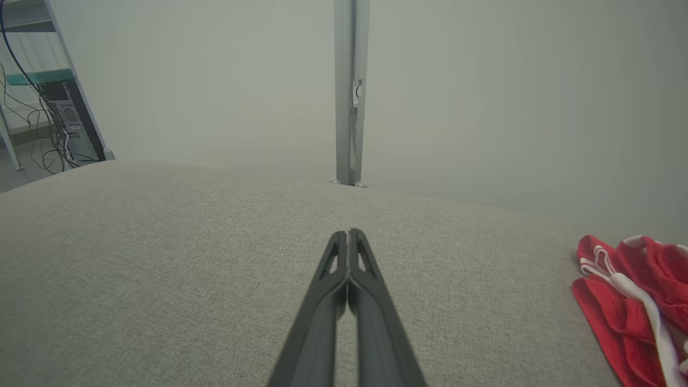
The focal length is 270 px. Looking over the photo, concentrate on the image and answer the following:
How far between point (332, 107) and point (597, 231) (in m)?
0.567

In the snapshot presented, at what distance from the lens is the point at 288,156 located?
2.524ft

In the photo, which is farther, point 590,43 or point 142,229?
point 590,43

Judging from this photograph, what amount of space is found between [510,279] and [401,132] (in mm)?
475

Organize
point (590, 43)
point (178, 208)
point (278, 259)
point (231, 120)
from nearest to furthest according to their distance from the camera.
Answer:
point (278, 259) → point (178, 208) → point (590, 43) → point (231, 120)

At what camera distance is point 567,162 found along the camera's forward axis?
1.807ft

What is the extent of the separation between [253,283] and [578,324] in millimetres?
273

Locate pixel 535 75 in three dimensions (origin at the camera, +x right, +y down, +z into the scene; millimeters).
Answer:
(371, -272, 501)

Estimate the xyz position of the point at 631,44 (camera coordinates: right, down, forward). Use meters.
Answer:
(0.502, -0.299, 0.425)

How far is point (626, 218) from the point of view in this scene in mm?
555

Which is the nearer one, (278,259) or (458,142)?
(278,259)

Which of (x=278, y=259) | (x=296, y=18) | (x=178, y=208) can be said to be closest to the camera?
(x=278, y=259)

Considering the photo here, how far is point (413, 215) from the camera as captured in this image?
354 millimetres

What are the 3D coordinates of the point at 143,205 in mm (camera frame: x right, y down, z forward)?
(-271, -14, 356)

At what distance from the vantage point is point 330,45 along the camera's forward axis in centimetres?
59.4

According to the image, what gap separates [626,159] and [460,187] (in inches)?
12.53

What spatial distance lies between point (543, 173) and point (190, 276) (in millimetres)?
689

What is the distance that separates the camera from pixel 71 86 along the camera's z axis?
1181mm

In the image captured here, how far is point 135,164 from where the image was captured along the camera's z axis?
0.529m

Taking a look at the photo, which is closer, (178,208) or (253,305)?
(253,305)

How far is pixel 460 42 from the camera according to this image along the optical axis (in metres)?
0.519

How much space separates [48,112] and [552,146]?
199.5cm

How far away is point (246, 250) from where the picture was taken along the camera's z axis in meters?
0.276
